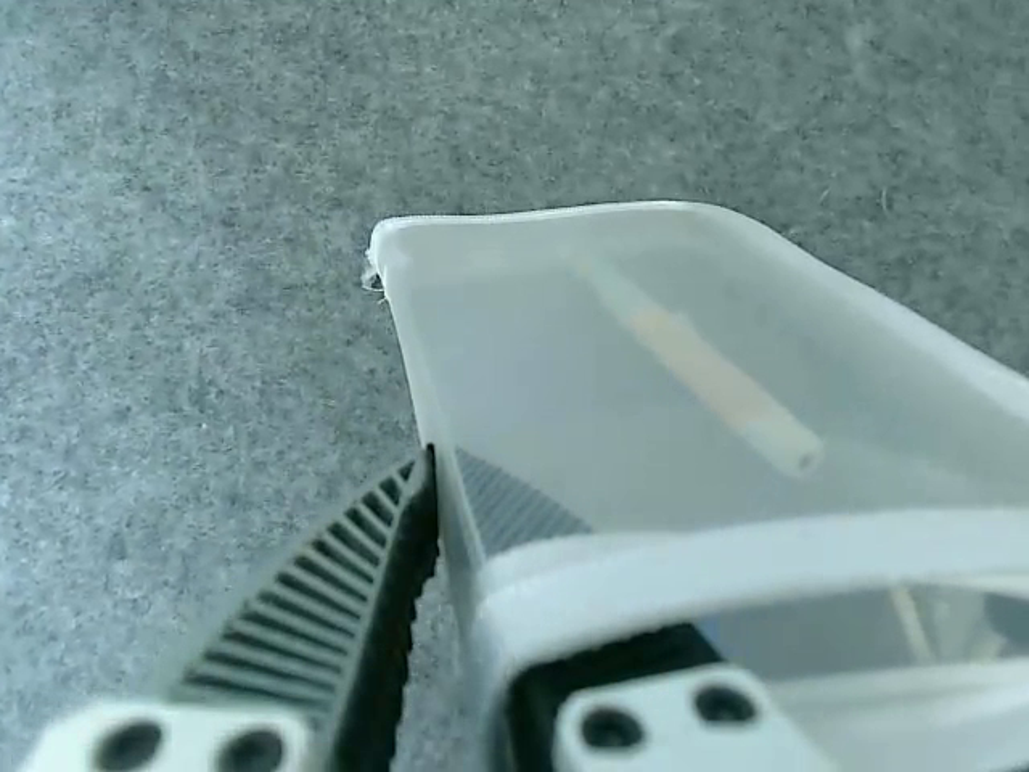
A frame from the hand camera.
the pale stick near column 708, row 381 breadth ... 1.3 centimeters
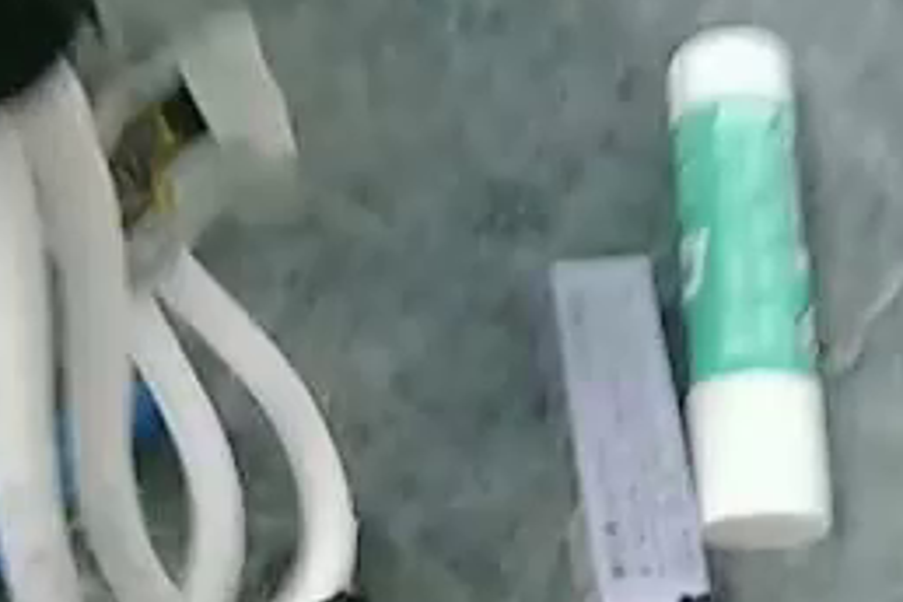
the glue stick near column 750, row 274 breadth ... 2.0 centimeters
